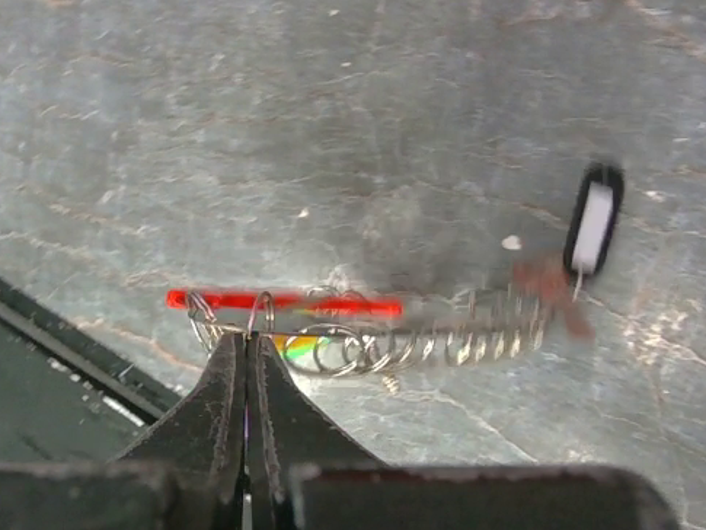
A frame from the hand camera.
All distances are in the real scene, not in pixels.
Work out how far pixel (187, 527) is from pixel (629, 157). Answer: 10.3 in
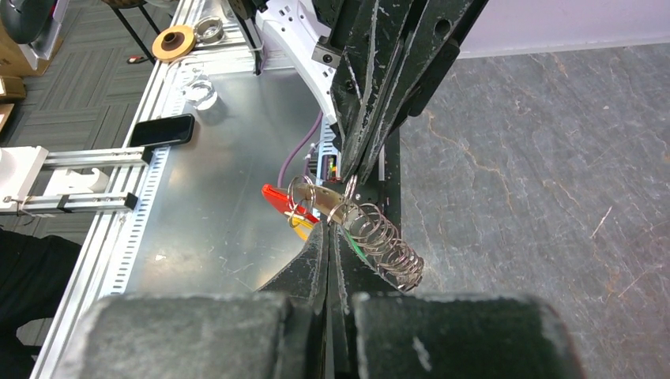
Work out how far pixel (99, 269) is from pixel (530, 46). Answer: 38.2 in
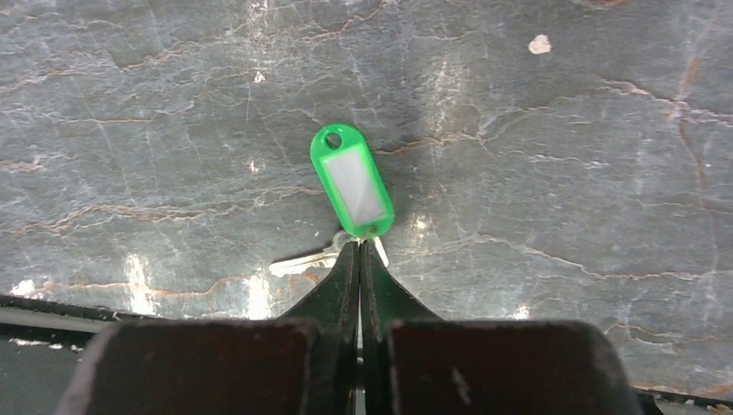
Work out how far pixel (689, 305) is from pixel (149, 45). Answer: 9.9 in
